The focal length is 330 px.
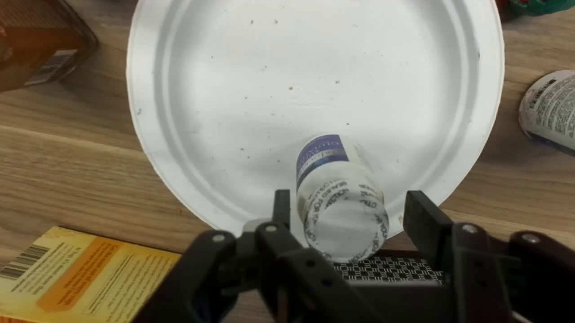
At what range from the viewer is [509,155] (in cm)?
22.6

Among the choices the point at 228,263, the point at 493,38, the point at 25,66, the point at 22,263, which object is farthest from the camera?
the point at 22,263

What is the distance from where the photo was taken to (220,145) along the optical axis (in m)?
0.225

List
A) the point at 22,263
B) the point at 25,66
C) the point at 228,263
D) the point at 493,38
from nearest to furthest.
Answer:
the point at 228,263 → the point at 25,66 → the point at 493,38 → the point at 22,263

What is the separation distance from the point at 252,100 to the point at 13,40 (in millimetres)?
120

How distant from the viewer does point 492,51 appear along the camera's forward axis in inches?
7.24

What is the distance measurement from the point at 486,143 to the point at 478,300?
17.6cm

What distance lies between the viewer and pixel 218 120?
219 mm

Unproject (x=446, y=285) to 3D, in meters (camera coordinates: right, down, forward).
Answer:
(0.048, 0.038, 0.101)

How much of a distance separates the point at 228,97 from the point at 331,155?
0.266ft

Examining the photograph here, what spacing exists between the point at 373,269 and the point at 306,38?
0.159m

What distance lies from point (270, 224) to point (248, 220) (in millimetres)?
113

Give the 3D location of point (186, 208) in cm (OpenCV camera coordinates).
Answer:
(-7.7, 3.4, 24.7)

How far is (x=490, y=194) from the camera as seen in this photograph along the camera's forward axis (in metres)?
0.237

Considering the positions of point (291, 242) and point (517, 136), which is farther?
point (517, 136)

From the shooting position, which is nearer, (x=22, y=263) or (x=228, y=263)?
(x=228, y=263)

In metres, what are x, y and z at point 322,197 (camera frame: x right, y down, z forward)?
(0.015, 0.016, 0.152)

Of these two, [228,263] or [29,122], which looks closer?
[228,263]

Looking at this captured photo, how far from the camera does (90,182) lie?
24.0cm

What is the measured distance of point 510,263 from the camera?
112 millimetres

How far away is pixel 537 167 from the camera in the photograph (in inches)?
9.01

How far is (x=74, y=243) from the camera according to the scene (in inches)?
9.40

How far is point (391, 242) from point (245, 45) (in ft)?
0.585
